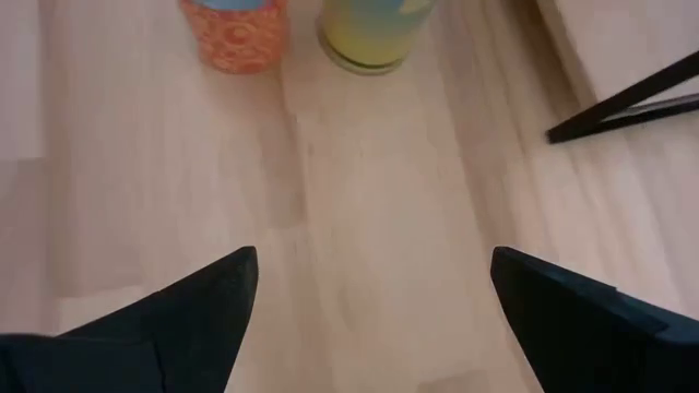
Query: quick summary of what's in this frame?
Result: Two dark gripper fingers reach over a light wood surface, with two colourful can-like objects at the top edge and a thin black bracket-like piece at the right.
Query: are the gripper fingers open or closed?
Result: open
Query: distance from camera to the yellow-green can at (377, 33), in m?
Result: 0.205m
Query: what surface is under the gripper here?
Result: light wood surface
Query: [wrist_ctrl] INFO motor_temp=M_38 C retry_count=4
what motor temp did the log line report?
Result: M_38 C
